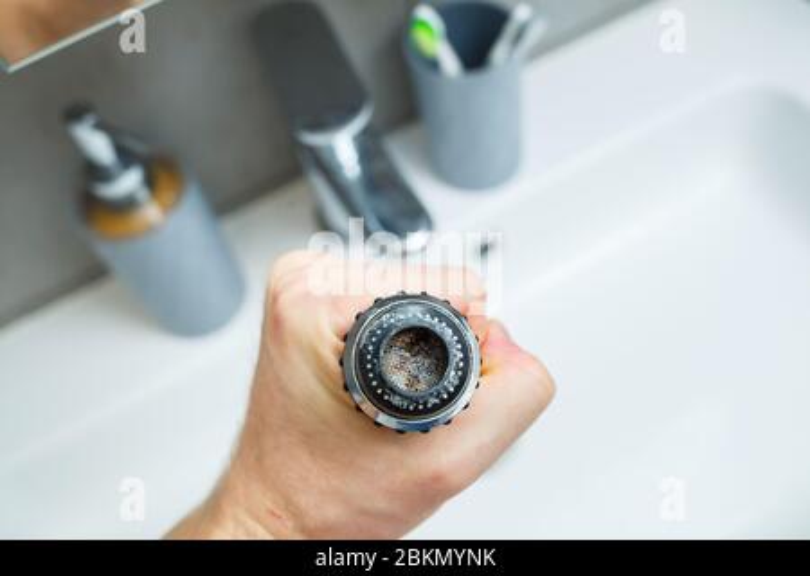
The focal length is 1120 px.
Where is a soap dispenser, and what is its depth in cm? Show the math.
Location: (153, 229)
Opposite edges: (72, 108), (220, 326)
Span in pixels = sqrt((220 - 72)^2 + (326 - 108)^2) = 263 px
True span: about 15.5 cm
Depth = focal length * true span / span in pixels = 1120 * 15.5 / 263 = 66.0 cm
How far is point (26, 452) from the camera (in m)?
0.70
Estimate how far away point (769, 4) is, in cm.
82.9
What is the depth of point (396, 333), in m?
0.50
